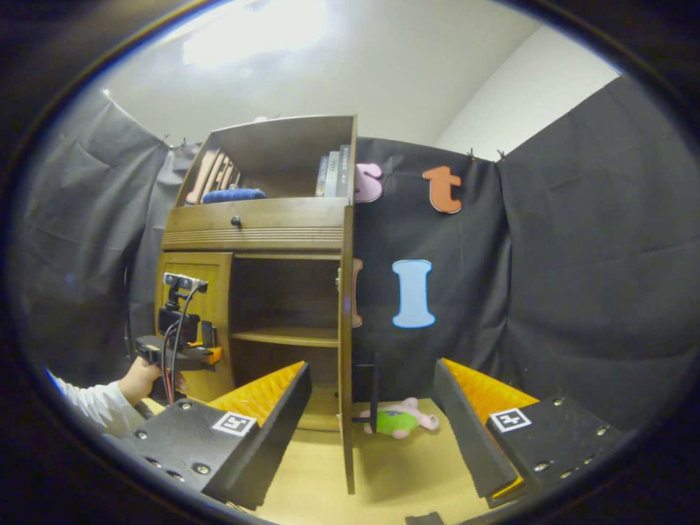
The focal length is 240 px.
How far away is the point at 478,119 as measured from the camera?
143.7 centimetres

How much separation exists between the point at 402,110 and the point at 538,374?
8.894ft

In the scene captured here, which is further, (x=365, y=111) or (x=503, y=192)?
(x=365, y=111)

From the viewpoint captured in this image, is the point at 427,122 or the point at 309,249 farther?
the point at 427,122

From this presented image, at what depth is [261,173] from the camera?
1.05 metres

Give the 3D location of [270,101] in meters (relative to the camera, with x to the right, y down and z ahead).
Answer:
(-0.851, -1.844, 1.753)

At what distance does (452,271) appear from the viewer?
2.966 ft

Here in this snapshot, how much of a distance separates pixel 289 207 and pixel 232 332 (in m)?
0.38

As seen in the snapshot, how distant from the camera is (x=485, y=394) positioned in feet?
0.28

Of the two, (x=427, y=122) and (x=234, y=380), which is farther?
(x=427, y=122)

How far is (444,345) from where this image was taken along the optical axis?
2.750 feet

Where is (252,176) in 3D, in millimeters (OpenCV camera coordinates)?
(-496, -485, 1039)

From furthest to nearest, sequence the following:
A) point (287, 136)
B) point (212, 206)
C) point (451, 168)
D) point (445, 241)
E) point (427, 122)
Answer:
point (427, 122)
point (451, 168)
point (445, 241)
point (287, 136)
point (212, 206)

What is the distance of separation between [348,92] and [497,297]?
7.779 ft

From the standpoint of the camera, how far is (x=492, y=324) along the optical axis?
0.85m

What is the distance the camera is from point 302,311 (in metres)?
0.85

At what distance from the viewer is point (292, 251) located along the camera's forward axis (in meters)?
0.53

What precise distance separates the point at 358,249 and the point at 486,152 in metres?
1.34

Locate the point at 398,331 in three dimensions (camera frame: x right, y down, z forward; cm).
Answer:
(18.3, 30.1, 85.3)

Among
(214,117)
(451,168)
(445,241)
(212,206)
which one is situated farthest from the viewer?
(214,117)

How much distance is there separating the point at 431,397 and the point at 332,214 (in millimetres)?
885

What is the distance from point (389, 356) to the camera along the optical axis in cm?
83.1

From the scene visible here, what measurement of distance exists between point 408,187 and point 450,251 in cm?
39.3
